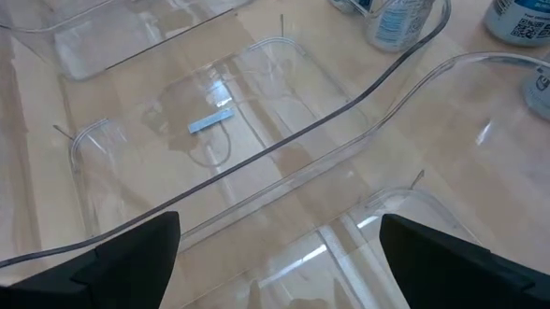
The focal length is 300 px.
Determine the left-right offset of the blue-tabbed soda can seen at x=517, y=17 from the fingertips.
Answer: right: 18.9 centimeters
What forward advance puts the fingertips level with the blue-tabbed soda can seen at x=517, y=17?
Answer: approx. 15.7 centimeters
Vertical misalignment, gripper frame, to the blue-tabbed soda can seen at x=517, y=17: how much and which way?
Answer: up: 8.3 centimeters
